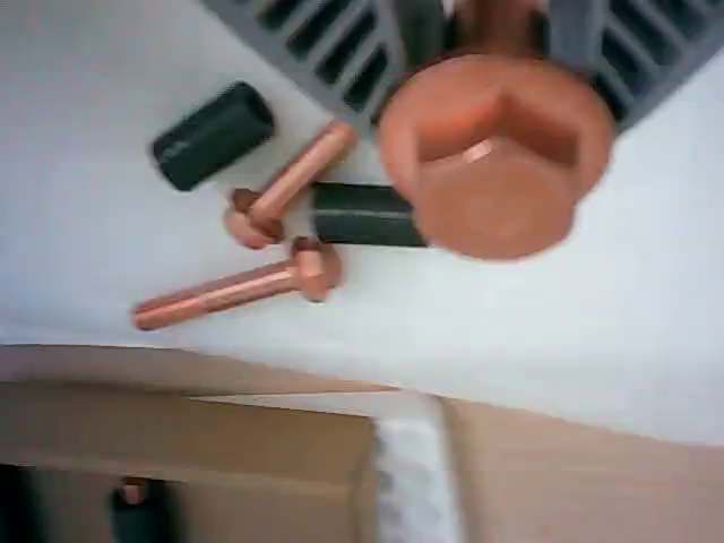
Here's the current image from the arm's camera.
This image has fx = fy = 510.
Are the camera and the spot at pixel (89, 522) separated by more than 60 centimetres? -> no
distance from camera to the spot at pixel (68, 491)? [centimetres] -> 24.8
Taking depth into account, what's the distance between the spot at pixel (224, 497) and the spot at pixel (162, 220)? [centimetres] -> 13.8
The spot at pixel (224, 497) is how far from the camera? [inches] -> 10.0
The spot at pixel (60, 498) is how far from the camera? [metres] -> 0.247
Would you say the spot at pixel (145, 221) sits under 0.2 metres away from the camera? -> no
